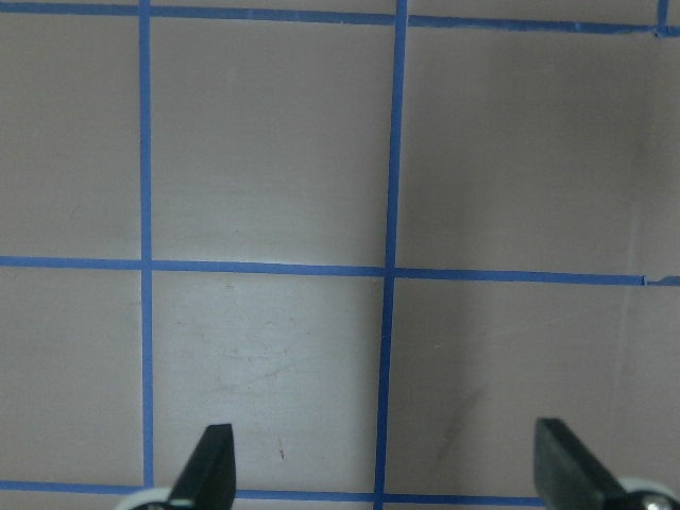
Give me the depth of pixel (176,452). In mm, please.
513
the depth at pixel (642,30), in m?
0.464
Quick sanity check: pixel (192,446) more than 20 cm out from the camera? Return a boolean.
true
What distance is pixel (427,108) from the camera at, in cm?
47.2
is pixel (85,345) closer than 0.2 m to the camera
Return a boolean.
false
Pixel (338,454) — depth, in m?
0.513
